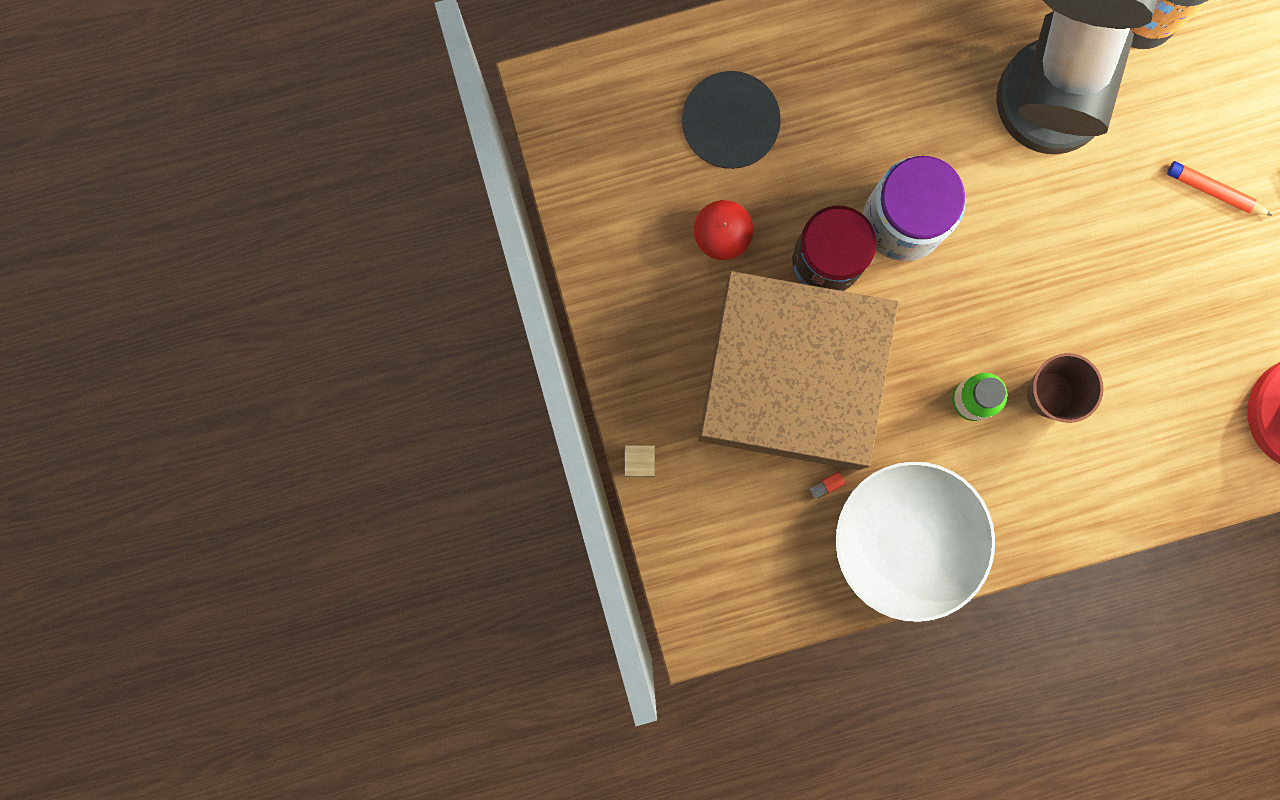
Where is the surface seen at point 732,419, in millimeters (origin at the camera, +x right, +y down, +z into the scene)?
(90, 19, 1731)

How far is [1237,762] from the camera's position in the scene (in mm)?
2410

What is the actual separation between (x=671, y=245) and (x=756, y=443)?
0.809ft

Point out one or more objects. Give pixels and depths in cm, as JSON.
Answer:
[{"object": "bottle", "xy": [979, 397], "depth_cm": 174.0}, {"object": "cup", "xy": [1066, 388], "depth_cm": 182.7}]

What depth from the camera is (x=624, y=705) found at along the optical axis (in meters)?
2.416

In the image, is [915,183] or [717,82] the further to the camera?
[717,82]

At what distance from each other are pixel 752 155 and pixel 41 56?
3.850 ft

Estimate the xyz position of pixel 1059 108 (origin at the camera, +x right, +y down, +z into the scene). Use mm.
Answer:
(406, -282, 1714)

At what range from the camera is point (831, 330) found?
173.8cm

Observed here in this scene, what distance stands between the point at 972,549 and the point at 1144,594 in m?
0.732

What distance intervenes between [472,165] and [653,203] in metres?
0.686

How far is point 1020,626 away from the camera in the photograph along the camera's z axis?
2.424 metres

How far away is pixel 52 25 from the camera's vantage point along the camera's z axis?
2.491 meters

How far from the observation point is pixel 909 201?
5.621 ft

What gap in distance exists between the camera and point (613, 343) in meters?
1.836

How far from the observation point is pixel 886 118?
1.854 metres

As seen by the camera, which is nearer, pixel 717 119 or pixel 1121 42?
pixel 1121 42

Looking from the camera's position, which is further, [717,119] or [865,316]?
[717,119]
